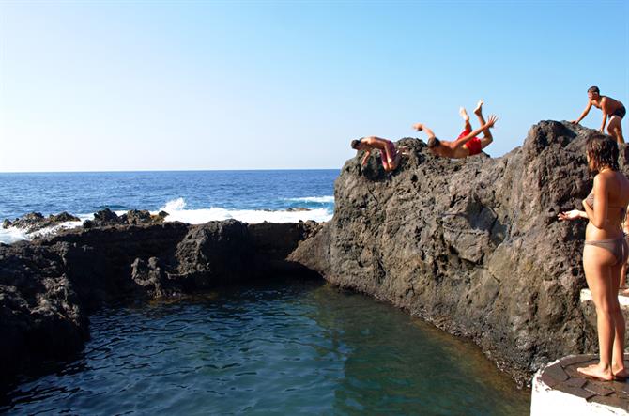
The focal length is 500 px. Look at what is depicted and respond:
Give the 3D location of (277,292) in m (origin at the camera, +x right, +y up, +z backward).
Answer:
(-1.25, -2.86, -16.91)

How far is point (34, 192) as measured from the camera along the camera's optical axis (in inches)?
3142

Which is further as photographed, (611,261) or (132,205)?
(132,205)

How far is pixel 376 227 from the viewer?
16.2 metres

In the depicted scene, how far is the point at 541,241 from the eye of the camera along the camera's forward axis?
31.8ft

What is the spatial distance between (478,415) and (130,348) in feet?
26.0

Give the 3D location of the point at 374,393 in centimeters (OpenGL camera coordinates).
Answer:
(112, -349, -938)

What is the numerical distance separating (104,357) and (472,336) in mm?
8427

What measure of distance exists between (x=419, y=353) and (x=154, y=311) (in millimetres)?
7972

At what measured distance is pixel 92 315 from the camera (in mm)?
14430

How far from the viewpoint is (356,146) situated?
41.0 ft

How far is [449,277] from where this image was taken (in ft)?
42.7

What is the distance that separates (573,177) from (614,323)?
4.53 metres

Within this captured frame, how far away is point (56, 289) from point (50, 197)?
63095 mm

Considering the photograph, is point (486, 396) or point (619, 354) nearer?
point (619, 354)

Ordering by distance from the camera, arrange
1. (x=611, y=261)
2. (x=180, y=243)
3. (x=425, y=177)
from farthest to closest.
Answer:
(x=180, y=243) > (x=425, y=177) > (x=611, y=261)

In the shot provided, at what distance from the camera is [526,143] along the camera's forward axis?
1058cm

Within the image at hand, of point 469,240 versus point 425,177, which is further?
point 425,177

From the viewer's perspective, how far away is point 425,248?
45.0ft

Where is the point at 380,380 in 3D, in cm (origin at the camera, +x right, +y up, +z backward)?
(131, -341, -988)

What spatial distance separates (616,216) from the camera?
5855mm

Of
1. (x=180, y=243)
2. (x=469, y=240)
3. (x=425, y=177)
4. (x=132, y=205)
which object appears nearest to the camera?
(x=469, y=240)

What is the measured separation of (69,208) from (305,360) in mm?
49171
